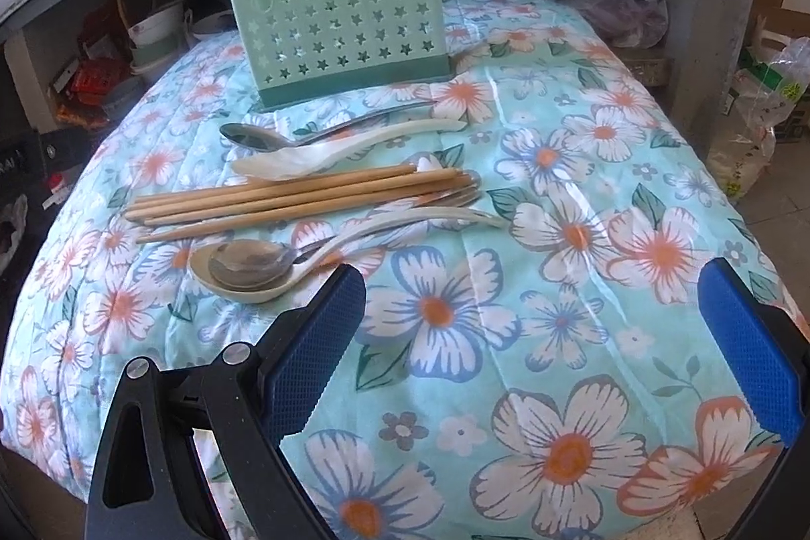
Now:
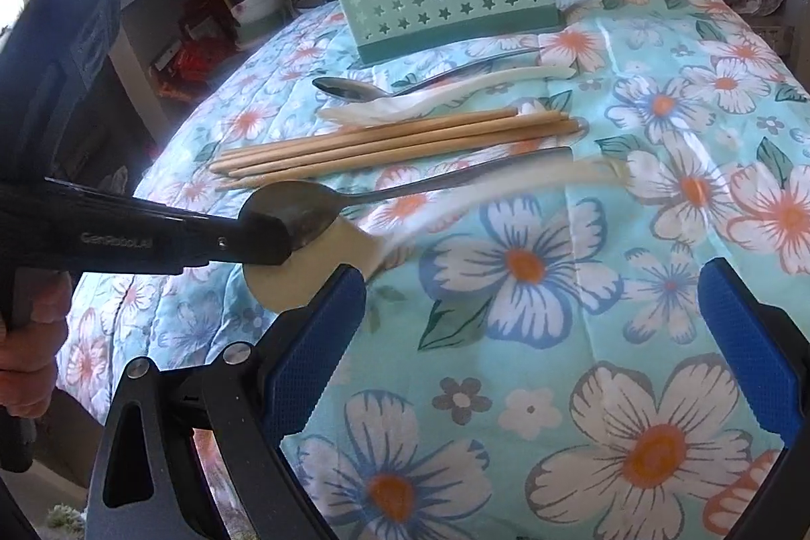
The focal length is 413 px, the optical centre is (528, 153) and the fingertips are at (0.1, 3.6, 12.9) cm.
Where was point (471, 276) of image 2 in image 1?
[392, 323]
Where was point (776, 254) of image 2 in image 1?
[651, 288]
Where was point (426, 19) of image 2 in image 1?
[325, 66]
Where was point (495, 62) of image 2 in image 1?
[392, 114]
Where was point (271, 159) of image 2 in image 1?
[186, 209]
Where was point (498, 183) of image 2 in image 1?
[405, 238]
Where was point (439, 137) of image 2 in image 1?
[345, 192]
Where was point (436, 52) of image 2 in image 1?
[335, 100]
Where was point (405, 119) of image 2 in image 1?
[311, 173]
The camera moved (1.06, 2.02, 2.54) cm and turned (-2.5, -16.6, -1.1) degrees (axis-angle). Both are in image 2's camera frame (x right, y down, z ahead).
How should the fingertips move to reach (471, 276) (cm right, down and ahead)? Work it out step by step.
Same point in image 1: (392, 323)
Lens distortion: too large to triangulate
Depth ~ 16.0 cm
Right of the camera ~ -2.3 cm
Down from the camera ~ 4.9 cm
From the fingertips = (right, down, depth) - fingertips = (-2.3, 4.9, 16.0) - (0.1, 3.6, 12.9) = (-2.4, 1.3, 3.1) cm
Would closing now pinch that exact spot? no
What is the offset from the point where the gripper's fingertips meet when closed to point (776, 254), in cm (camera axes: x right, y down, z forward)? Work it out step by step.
Same point in image 1: (651, 288)
Lens distortion: too large to triangulate
Depth ~ 15.1 cm
Right of the camera ~ 10.7 cm
Down from the camera ~ 4.4 cm
From the fingertips = (right, down, depth) - fingertips = (10.7, 4.4, 15.1) - (0.1, 3.6, 12.9) = (10.6, 0.8, 2.2) cm
Would closing now pinch that exact spot? no
